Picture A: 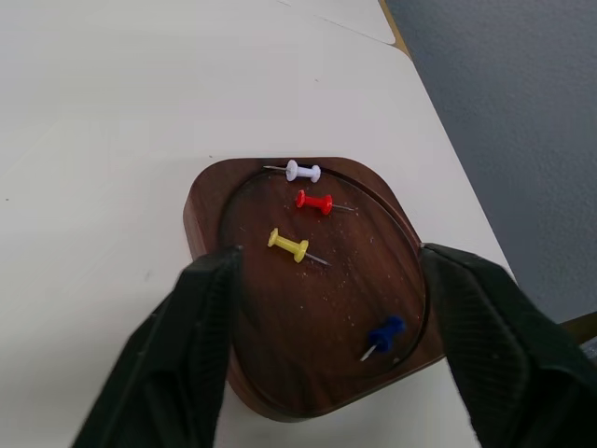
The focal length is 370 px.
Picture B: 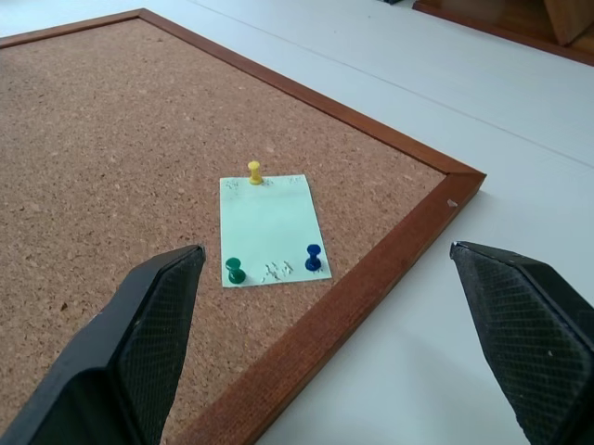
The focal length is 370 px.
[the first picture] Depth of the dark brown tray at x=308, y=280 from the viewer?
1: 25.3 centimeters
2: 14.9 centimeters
2

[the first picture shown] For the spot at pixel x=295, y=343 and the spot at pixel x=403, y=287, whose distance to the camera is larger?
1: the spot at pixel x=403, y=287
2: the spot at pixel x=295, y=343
1

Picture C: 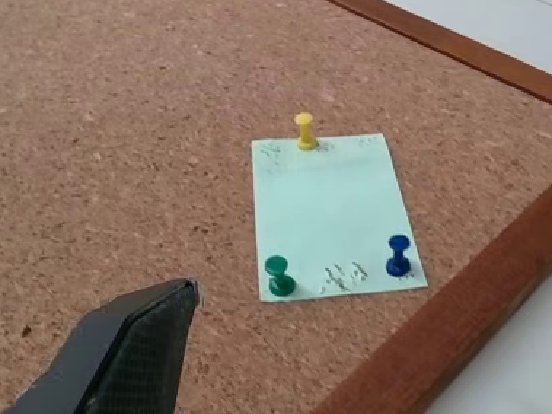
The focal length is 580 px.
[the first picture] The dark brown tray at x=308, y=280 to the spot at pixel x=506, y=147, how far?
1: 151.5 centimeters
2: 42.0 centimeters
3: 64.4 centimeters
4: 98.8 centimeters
2

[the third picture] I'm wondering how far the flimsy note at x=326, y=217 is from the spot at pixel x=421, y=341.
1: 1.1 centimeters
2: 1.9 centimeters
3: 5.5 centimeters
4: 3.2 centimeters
3

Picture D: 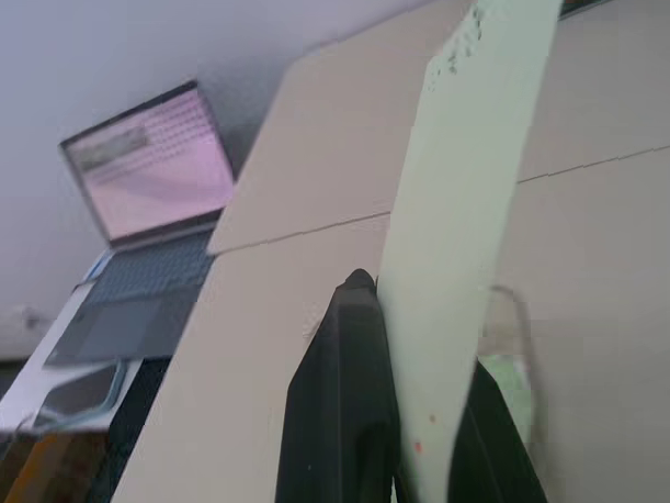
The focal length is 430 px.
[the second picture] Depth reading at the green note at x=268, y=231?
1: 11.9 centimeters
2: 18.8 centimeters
2

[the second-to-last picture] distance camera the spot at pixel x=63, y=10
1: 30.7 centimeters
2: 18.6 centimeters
1

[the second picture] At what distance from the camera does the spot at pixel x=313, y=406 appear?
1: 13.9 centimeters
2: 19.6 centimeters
1

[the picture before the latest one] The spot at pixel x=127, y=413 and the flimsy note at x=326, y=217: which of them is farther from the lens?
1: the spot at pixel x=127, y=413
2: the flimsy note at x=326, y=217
2

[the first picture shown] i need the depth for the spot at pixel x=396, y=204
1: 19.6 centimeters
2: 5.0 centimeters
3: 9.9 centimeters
1

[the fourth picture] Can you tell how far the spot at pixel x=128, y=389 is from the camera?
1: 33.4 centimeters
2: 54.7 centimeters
2

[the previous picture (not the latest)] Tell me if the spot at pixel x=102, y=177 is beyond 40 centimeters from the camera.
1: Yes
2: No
2

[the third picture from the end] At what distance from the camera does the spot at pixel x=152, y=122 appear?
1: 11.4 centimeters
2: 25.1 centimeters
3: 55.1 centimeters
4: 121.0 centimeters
2

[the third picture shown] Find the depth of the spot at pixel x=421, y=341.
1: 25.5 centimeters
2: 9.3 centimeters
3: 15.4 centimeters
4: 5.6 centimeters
3

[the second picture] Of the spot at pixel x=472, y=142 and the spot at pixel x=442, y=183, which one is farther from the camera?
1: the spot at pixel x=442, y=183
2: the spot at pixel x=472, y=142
2

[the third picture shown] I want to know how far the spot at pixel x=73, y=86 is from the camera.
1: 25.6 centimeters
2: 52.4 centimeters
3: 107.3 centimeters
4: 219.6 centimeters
1

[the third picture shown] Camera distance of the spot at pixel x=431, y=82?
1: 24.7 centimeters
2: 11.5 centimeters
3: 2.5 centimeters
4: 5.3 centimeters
1

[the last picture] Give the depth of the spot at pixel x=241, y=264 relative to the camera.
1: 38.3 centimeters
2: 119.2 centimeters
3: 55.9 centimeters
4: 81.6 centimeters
1

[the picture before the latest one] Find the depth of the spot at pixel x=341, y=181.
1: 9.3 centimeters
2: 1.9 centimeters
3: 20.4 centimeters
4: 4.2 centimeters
3

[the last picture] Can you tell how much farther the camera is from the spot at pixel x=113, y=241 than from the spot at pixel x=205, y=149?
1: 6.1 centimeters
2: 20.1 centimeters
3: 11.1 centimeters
2

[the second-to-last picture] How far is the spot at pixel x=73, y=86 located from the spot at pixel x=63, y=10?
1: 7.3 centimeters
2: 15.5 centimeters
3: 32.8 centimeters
1

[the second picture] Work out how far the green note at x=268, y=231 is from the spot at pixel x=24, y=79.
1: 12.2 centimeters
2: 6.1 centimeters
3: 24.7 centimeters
3

